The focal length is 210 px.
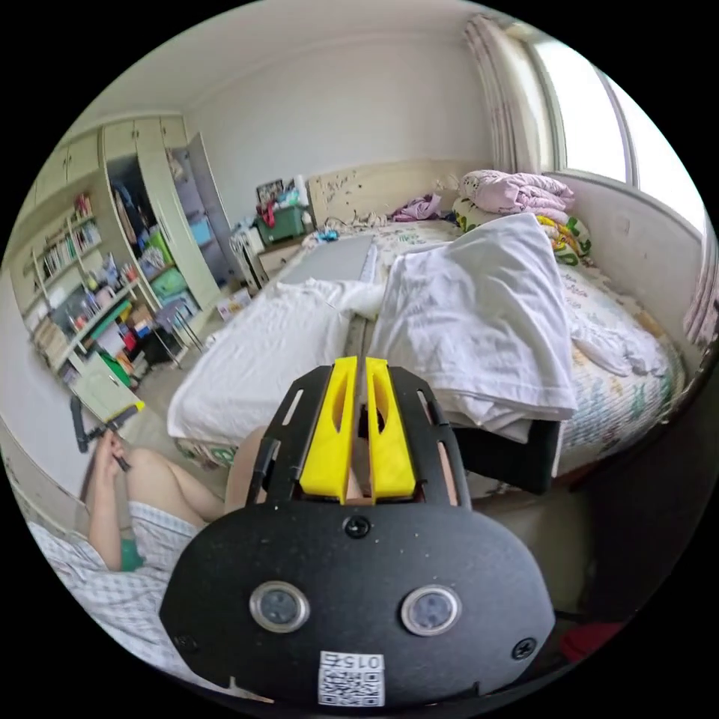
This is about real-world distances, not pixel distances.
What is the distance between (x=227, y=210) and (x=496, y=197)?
2910 mm

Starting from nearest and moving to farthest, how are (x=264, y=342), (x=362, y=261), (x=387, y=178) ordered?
(x=264, y=342) → (x=362, y=261) → (x=387, y=178)

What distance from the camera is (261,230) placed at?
6.508 feet

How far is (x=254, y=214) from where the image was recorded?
1.933m

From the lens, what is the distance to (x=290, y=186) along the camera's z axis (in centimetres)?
183.9

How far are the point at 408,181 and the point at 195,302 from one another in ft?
9.468

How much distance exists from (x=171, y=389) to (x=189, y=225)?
1.977 meters

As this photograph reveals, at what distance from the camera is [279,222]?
75.45 inches

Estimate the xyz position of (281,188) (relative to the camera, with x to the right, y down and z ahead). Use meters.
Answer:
(-0.892, -2.043, 1.876)

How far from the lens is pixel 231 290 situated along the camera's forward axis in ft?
8.798

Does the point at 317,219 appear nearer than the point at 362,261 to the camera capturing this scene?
No

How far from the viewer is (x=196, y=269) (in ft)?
6.672

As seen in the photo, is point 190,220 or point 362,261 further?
point 190,220

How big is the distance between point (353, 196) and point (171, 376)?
2717mm

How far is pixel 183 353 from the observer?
1874mm

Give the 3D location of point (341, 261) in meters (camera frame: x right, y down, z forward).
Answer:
(-0.107, -0.639, 1.230)

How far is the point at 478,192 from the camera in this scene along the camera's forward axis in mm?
1034

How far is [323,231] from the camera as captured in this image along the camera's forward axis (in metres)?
1.849

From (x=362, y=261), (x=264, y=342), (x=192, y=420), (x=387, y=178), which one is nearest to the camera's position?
(x=192, y=420)

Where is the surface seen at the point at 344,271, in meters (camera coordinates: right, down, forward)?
(-0.077, -0.498, 1.083)

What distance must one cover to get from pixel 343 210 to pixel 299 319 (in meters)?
1.960

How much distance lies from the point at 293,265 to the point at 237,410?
4.032 feet

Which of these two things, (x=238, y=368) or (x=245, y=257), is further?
(x=245, y=257)
